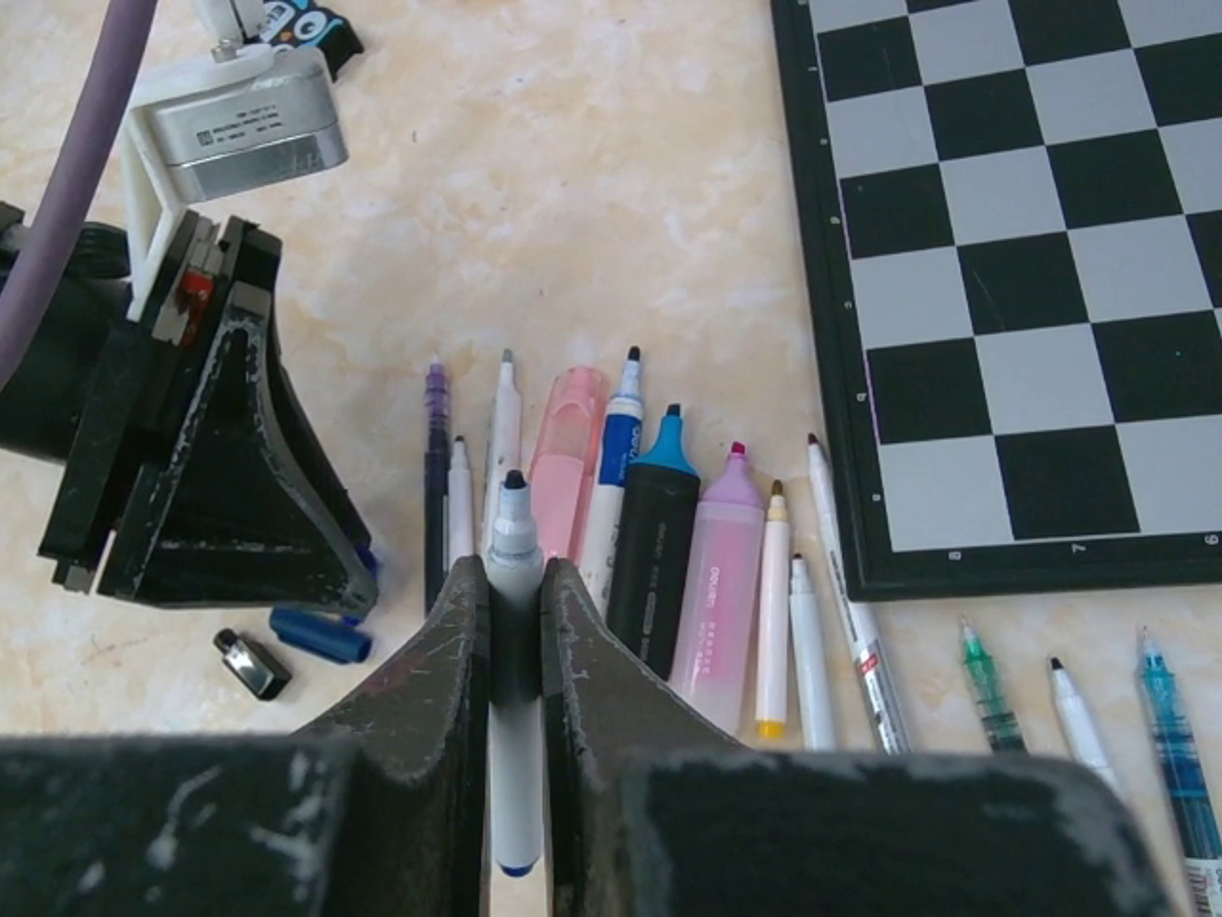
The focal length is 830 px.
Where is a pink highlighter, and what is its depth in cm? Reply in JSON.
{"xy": [722, 568], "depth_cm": 28.3}
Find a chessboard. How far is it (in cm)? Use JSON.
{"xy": [1077, 157], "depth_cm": 28.9}
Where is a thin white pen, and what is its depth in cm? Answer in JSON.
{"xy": [503, 449], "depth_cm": 32.1}
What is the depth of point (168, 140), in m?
0.19
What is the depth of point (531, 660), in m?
0.13
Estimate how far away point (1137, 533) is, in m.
0.25
